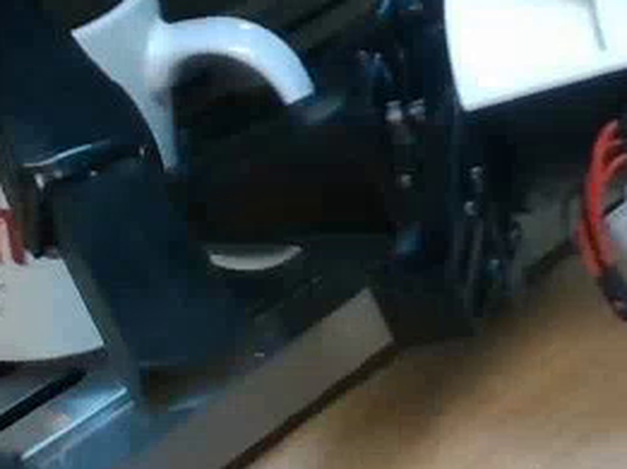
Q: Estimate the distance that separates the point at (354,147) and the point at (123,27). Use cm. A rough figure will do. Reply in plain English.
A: It comes to 7 cm.
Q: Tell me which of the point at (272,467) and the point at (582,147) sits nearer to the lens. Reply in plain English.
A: Closer: the point at (582,147)
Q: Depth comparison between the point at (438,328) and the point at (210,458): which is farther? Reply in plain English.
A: The point at (210,458) lies farther out.
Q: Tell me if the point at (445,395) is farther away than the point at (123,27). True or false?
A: True.
